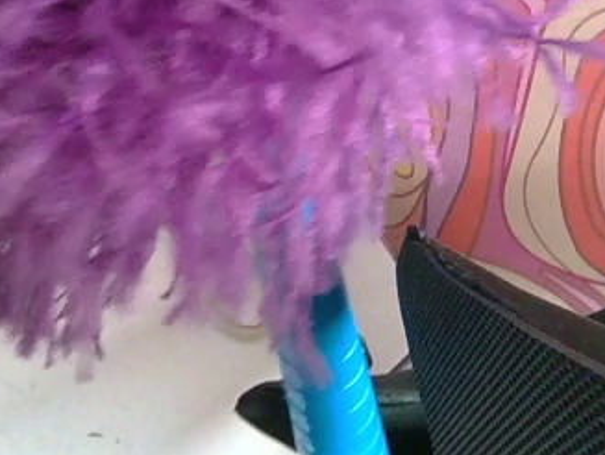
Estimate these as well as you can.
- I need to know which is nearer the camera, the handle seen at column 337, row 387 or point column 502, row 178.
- The handle seen at column 337, row 387 is closer.
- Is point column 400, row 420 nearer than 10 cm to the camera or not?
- No.
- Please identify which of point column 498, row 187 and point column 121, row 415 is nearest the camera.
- Point column 121, row 415, it seems.
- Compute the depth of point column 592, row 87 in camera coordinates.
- Roughly 72.7 cm from the viewpoint.
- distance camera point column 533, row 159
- Its depth is about 79.4 cm.
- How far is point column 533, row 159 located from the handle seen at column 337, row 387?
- My estimate is 67.4 cm.
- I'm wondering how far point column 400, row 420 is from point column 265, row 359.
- They're about 46.0 cm apart.
